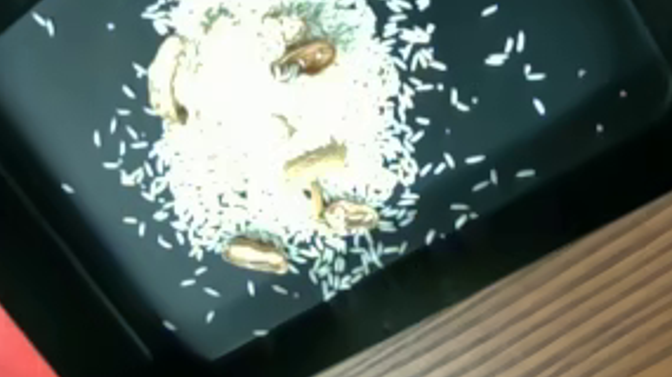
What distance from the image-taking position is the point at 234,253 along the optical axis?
319mm

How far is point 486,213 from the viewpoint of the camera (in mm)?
297

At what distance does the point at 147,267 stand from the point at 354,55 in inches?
5.18

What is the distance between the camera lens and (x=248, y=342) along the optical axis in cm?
33.6

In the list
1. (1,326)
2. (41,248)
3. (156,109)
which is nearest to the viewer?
(156,109)

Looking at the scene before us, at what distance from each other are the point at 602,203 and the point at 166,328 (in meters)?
0.19

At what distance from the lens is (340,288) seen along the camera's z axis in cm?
32.0

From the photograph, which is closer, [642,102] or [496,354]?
[642,102]

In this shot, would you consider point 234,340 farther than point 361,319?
Yes

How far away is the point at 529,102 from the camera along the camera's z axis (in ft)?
0.92

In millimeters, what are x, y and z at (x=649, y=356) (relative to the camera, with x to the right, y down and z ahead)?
(126, 67, 311)

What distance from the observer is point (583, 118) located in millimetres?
279

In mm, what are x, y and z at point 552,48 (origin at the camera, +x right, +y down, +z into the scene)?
(78, -50, 271)

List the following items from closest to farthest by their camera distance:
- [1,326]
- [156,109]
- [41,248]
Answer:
1. [156,109]
2. [41,248]
3. [1,326]

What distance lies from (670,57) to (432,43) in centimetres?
8.2

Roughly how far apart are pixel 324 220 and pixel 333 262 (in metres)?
0.02

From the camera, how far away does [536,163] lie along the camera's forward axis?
0.943 feet

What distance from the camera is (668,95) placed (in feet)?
0.89

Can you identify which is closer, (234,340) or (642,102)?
(642,102)

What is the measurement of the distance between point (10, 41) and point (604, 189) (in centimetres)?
23.7

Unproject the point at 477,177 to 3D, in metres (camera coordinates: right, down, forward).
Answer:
(0.054, -0.004, 0.293)

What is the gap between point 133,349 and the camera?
0.34 m

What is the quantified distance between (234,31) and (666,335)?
0.678 feet
